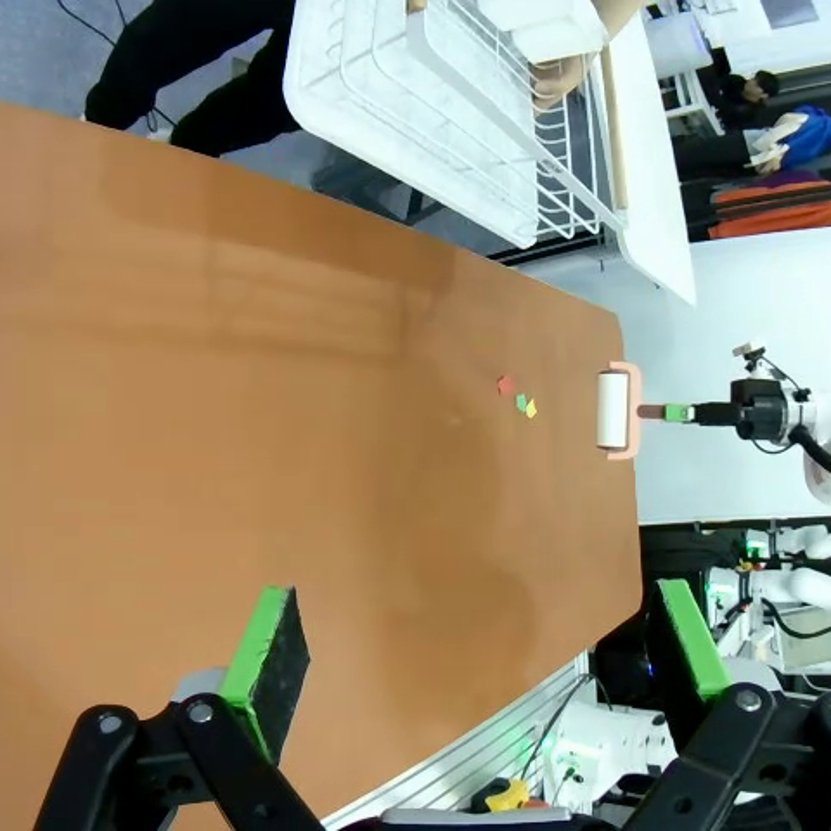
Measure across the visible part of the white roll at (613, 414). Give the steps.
Physical size ~ 10.5 cm
Edges: (613, 373), (613, 449)
Apparent size = 449 - 373 = 76 px
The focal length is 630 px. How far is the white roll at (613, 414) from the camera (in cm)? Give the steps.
Distance from the camera = focal length * physical size / apparent size = 630 * 10.5 / 76 = 87.0 cm
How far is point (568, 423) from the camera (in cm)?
99.1
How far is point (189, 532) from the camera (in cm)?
43.1
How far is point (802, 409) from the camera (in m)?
0.823
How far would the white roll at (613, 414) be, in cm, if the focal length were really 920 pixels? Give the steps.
Distance from the camera = focal length * physical size / apparent size = 920 * 10.5 / 76 = 127.1 cm
